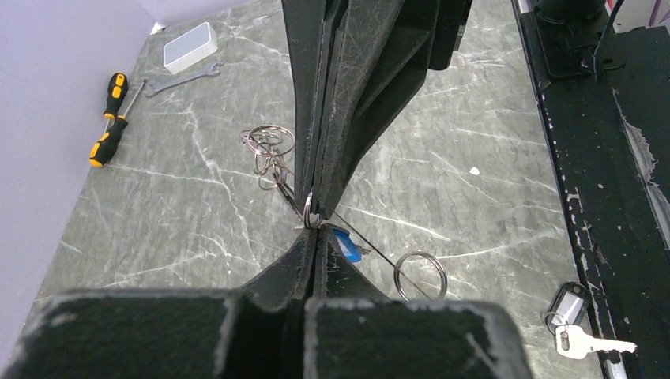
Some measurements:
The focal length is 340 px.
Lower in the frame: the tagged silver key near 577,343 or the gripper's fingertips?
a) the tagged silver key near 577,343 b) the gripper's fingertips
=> a
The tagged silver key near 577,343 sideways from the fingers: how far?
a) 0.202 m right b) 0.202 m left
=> a
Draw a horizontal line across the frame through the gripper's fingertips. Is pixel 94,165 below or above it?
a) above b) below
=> a
